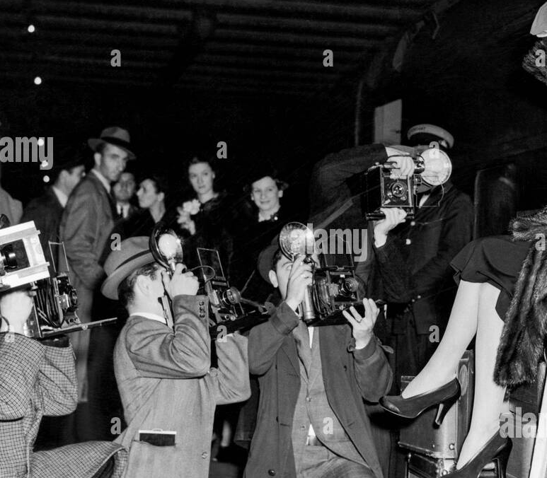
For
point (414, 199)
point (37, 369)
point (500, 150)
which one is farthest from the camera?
point (500, 150)

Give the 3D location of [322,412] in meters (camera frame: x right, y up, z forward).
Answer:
(0.24, -0.85, 4.83)

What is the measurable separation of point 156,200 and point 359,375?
3.60 m

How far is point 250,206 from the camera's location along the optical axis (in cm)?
666

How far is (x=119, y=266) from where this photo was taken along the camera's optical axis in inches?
180

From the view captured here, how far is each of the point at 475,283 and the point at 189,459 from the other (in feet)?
4.70

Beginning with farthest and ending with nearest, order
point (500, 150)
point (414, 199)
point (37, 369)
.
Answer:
point (500, 150), point (414, 199), point (37, 369)

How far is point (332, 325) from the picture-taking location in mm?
4869

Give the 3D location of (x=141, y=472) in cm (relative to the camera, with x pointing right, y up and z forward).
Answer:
(-56, -99, 419)

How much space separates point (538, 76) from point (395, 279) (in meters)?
1.40

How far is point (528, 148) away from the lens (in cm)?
570

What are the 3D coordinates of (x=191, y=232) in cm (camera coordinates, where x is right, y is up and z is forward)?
(-57, 4, 694)

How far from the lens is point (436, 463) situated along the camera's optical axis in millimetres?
4450

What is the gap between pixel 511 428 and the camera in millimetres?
3681

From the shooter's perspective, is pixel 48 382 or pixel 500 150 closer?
pixel 48 382

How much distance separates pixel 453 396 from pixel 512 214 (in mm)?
2145

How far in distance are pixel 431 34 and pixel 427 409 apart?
10.5 feet

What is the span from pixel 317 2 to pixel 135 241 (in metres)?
2.88

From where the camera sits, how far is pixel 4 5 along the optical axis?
6687mm

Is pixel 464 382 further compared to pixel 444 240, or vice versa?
pixel 444 240

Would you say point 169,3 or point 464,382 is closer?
point 464,382

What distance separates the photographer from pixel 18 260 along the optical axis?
12.9ft

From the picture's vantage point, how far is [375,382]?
4878 millimetres
